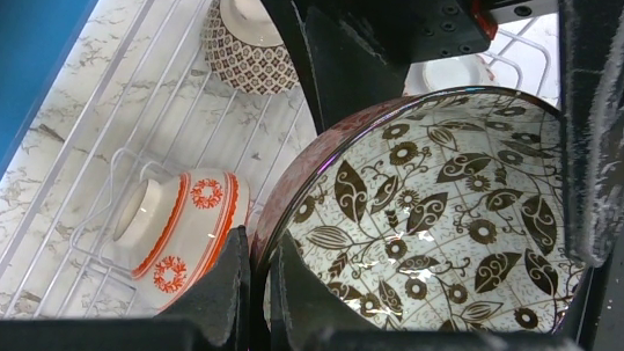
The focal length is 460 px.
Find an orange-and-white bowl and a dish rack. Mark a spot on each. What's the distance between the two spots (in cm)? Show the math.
Orange-and-white bowl: pixel (173, 226), depth ≈ 28.4 cm
Dish rack: pixel (160, 118), depth ≈ 42.6 cm
Offset in the image plane ≈ 9.6 cm
Depth offset = 42.6 − 28.4 = 14.2 cm
Straight-line distance = √(offset in the image plane² + depth offset²) = √(9.6² + 14.2²) = 17.1 cm
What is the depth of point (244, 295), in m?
0.093
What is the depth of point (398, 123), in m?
0.147
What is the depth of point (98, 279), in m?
0.394
